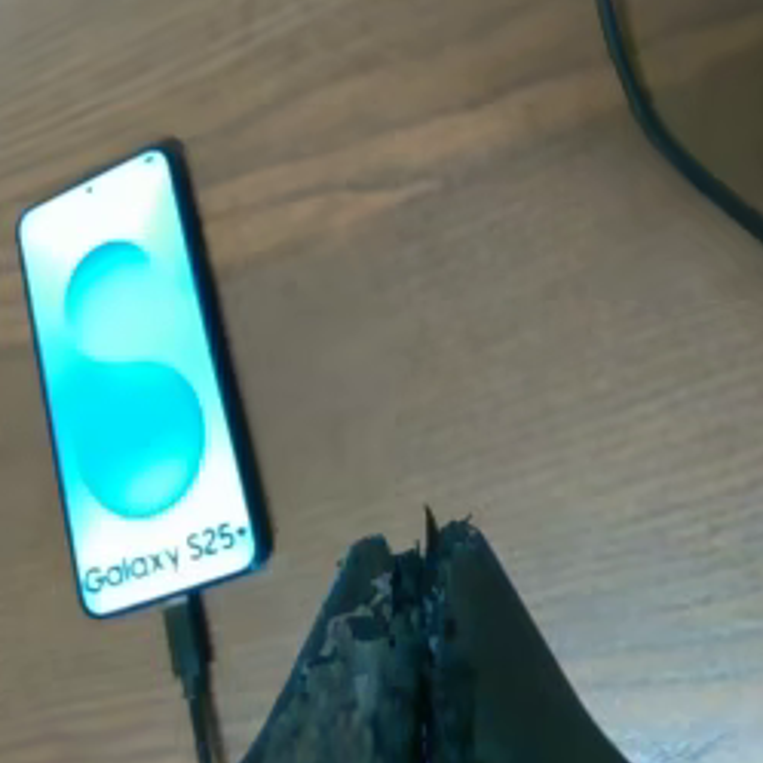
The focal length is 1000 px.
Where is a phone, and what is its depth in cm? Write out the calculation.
Position in the image: (139, 390)
Opposite edges: (92, 177), (179, 593)
Span in the image = sqrt((179 - 92)^2 + (593 - 177)^2) = 425 px
Actual span: about 15.6 cm
Distance from the camera = focal length * actual span / span in the image = 1000 * 15.6 / 425 = 36.7 cm
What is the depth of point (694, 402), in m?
0.29
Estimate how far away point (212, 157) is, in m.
0.37
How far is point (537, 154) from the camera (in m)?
0.32
